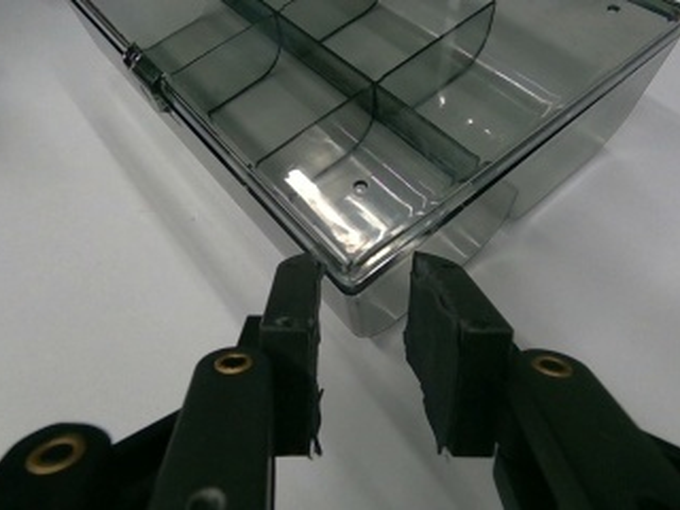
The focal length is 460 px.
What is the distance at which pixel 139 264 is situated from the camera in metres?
0.162

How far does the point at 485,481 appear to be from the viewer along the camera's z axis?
121mm

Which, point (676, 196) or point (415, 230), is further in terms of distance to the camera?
point (676, 196)

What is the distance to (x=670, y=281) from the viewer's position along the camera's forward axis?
143mm

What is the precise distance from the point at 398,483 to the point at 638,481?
0.083 metres

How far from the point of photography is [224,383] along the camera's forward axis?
0.210 feet

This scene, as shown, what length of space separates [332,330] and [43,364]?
0.316ft

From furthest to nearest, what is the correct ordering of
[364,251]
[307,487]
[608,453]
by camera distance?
[307,487] → [364,251] → [608,453]

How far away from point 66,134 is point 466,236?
6.97 inches

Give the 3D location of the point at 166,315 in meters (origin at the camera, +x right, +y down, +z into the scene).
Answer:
(-0.058, 0.020, 0.152)

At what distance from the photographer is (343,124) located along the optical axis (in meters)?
0.179

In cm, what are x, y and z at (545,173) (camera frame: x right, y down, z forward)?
(6.0, -2.4, 13.8)

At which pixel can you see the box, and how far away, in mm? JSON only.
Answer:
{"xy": [368, 117], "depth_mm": 171}

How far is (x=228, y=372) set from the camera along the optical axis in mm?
66

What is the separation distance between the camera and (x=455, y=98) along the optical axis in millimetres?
181

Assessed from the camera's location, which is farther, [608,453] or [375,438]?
[375,438]

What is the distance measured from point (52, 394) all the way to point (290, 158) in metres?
0.114

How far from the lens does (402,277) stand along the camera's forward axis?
0.328 ft
